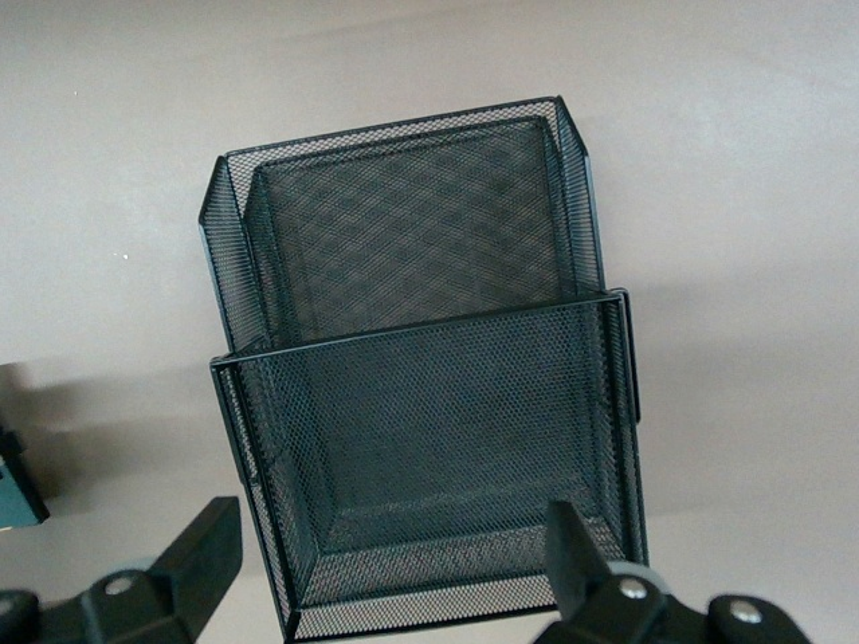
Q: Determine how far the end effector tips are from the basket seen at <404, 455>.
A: 12.3 inches
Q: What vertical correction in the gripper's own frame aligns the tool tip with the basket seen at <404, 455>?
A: down 3.7 inches
